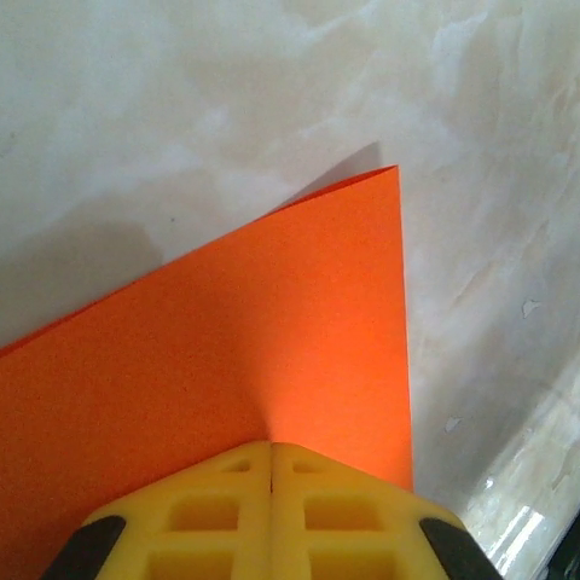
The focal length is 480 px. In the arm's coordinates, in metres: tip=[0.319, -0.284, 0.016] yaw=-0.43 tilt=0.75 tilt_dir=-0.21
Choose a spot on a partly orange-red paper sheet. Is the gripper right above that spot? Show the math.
Partly orange-red paper sheet: pixel (266, 335)
Going straight down, the gripper lands at: (267, 464)
Error right in the picture ≈ -0.002 m
Error up in the picture ≈ 0.029 m
Picture right, in the arm's axes = (cos(yaw), sin(yaw)) = (cos(-0.43), sin(-0.43)) = (0.909, -0.417)
Picture up, in the arm's axes = (-sin(yaw), cos(yaw)) = (0.417, 0.909)
Move = error right · picture right + error up · picture up = -0.002 · (0.909, -0.417) + 0.029 · (0.417, 0.909) = (0.010, 0.027) m
Target = tip + move = (0.319, -0.284) + (0.010, 0.027) = (0.329, -0.257) m
Length of the move = √(0.010² + 0.027²) = 0.029 m
Lined up (within 0.02 m)? 0.029 ≥ 0.02, so no
